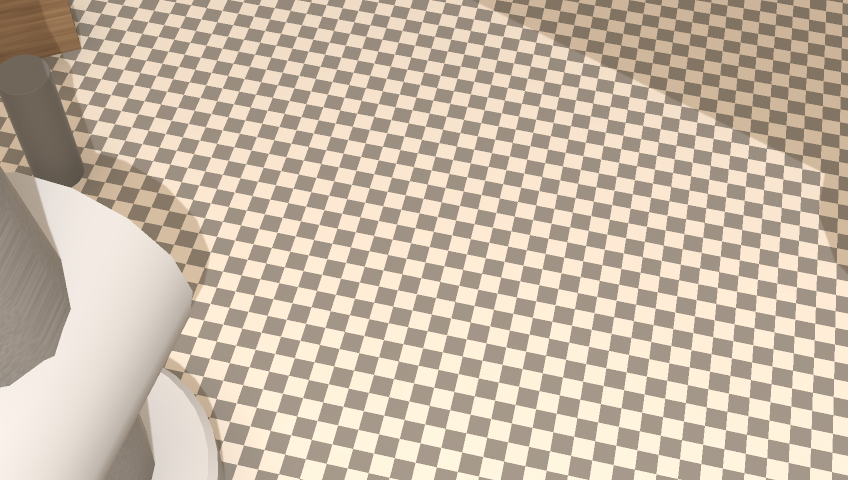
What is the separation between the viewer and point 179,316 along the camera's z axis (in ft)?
1.53

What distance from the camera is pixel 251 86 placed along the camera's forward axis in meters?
0.72

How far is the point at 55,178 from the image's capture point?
65.9 cm

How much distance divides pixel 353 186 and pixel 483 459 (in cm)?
18.6

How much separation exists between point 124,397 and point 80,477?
34 mm

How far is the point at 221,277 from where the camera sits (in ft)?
2.10

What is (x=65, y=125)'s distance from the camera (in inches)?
25.18

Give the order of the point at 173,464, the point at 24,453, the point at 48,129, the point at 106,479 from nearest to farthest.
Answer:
the point at 24,453 < the point at 106,479 < the point at 173,464 < the point at 48,129

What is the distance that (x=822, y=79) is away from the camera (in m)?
0.73

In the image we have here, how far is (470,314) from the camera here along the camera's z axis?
629 mm

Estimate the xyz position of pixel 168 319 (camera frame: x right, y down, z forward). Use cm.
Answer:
(-10.2, 3.2, 45.9)

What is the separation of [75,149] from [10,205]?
0.29 m

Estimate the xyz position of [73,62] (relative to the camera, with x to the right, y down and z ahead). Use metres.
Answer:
(-0.221, -0.112, 0.727)

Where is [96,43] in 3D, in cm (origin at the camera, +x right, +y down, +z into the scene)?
(-21.0, -12.6, 73.7)

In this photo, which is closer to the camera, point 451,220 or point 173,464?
point 173,464

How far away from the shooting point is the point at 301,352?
613 mm

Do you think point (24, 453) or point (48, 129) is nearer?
point (24, 453)

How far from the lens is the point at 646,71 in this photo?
0.73m

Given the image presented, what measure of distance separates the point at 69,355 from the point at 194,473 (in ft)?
0.46

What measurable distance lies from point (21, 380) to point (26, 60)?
26.8 centimetres

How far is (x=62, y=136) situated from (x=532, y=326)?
11.04 inches

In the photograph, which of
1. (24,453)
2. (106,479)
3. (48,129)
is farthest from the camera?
(48,129)

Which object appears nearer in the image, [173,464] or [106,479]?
[106,479]
